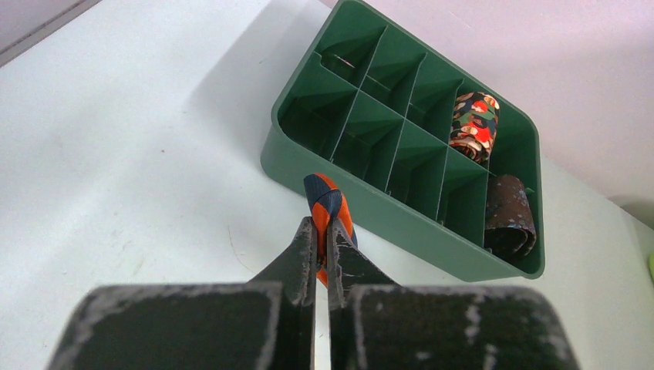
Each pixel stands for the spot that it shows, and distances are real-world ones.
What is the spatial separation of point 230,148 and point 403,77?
24.6 cm

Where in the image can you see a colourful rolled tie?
(474, 127)

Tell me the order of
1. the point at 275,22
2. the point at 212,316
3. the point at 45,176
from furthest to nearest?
the point at 275,22 > the point at 45,176 > the point at 212,316

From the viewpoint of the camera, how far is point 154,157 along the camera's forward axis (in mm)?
300

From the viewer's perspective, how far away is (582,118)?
51.9cm

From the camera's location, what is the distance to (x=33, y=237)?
0.240 meters

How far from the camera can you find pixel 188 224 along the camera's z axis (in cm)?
28.9

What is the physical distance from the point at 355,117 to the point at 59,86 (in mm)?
282

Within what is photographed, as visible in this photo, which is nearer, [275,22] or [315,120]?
[315,120]

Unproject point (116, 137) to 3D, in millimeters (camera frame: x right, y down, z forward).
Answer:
(-191, -43, 294)

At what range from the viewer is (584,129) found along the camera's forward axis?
532 millimetres

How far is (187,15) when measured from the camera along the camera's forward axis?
0.383m

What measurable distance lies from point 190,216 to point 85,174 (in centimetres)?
9.0

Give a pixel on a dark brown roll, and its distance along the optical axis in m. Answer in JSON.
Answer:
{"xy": [509, 216], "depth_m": 0.333}

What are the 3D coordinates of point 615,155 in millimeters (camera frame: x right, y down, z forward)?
(479, -51, 550)

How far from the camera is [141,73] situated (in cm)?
32.9

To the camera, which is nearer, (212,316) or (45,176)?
(212,316)

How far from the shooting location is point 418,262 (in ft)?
1.225

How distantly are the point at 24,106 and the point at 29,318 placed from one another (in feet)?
0.563
